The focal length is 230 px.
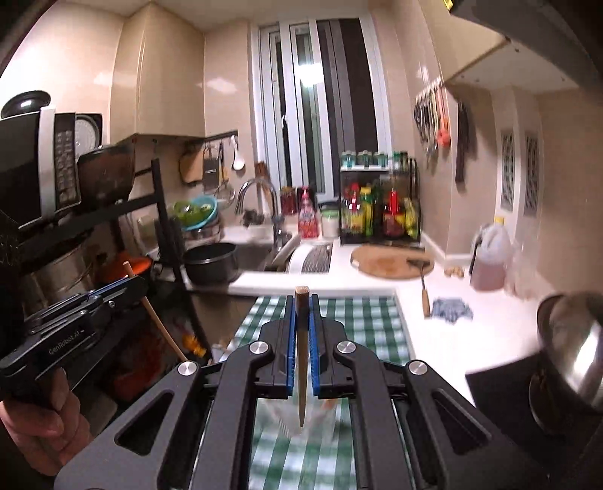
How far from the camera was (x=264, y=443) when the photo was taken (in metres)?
0.31

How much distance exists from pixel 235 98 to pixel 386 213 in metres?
1.07

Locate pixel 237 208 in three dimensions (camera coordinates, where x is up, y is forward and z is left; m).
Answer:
(0.177, 1.031, 0.296)

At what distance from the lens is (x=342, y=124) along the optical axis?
1.17 m

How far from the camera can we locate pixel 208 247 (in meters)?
0.92

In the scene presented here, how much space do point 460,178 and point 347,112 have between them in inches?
30.79

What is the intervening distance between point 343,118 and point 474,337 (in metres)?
1.22

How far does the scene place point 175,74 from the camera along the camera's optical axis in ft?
2.73

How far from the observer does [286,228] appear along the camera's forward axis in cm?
124.9

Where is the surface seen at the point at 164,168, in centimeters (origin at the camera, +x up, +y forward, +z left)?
(47.0, 115.6, 82.4)

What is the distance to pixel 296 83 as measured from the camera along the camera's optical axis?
3.700 ft

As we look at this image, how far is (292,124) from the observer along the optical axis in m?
1.23

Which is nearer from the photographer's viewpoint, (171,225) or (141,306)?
(141,306)

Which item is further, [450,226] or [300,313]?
[450,226]

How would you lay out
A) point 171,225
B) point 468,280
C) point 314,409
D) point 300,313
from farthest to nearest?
1. point 171,225
2. point 468,280
3. point 314,409
4. point 300,313

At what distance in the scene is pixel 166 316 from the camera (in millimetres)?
889

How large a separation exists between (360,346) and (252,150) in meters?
1.32

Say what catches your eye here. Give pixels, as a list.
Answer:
- blurred clear holder [320, 422]
